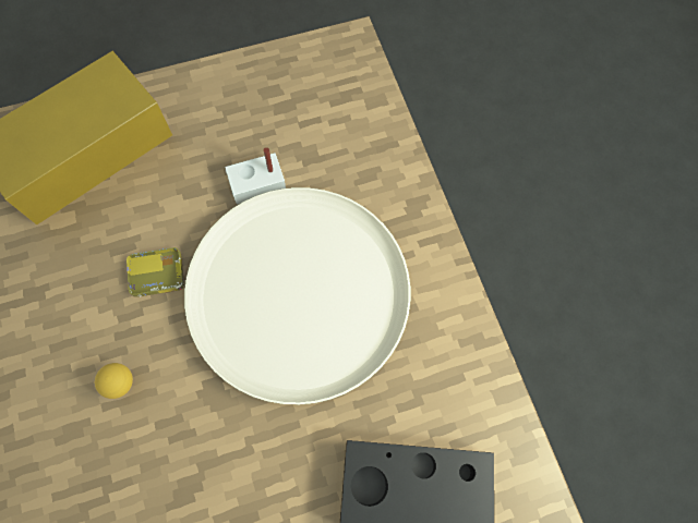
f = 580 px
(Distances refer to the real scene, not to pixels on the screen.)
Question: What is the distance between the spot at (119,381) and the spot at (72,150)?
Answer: ~0.276m.

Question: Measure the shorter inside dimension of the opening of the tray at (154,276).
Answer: ~0.050m.

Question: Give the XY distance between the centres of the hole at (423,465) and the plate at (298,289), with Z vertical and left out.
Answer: ~0.242m.

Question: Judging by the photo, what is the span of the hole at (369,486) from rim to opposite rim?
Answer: ~0.039m.

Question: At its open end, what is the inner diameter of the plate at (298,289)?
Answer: ~0.263m.

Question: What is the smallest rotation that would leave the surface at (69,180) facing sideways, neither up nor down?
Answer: ~0°.

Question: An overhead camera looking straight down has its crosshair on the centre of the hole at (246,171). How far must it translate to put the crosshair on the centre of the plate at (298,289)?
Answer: ~0.168m.

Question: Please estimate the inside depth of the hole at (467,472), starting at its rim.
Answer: ~0.026m.

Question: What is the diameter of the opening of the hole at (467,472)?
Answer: ~0.018m.

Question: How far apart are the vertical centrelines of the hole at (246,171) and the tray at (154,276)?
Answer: ~0.166m.

